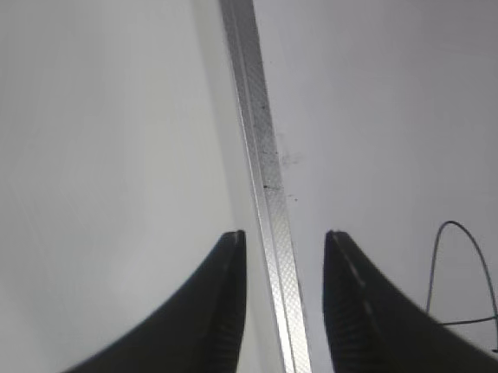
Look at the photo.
> Could you tell me the side and height adjustment to line the gripper up with the thin dark stroke at (497, 316)?
16 cm right; 15 cm down.
> Compute the distance along the gripper's forward axis from the finger tips to the thin dark stroke at (497, 316).
15 cm.
